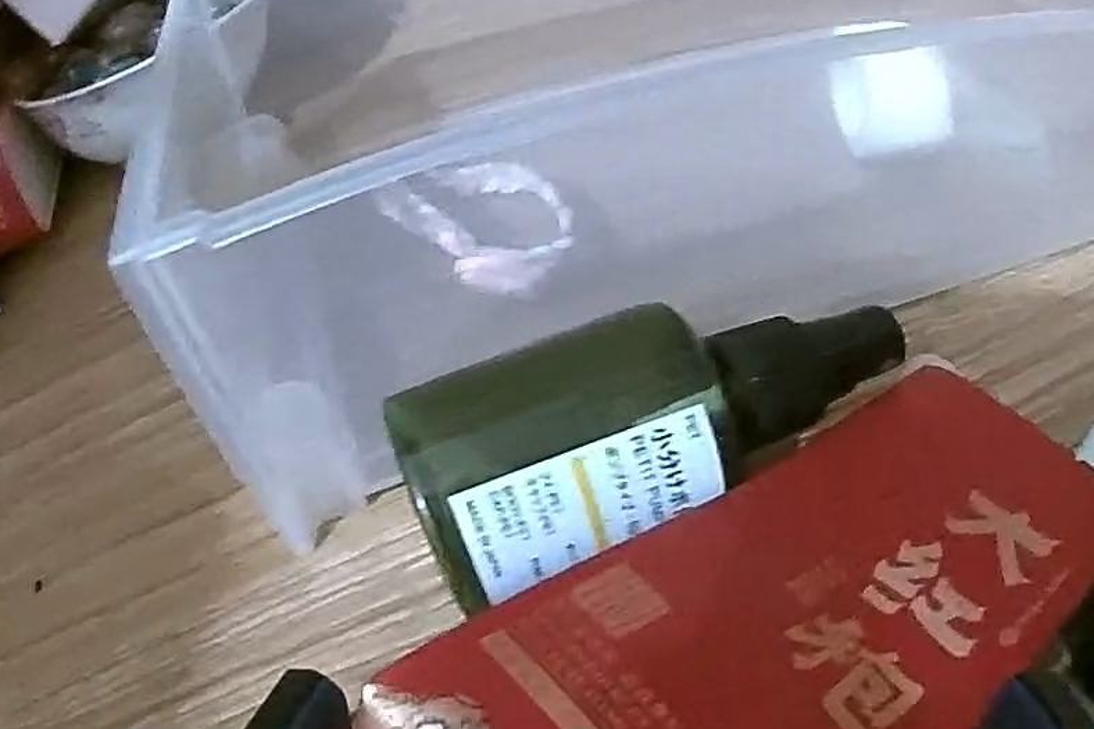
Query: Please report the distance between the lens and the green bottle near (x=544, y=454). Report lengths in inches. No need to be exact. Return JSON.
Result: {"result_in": 5}
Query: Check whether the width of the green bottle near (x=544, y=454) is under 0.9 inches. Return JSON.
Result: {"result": false}
